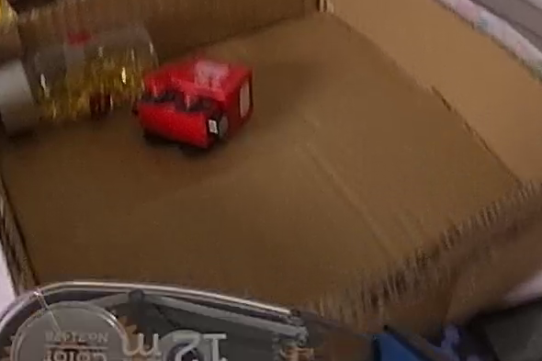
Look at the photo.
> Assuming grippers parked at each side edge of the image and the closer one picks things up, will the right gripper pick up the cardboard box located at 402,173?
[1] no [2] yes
[2] yes
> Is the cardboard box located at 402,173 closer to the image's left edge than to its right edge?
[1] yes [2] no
[2] no
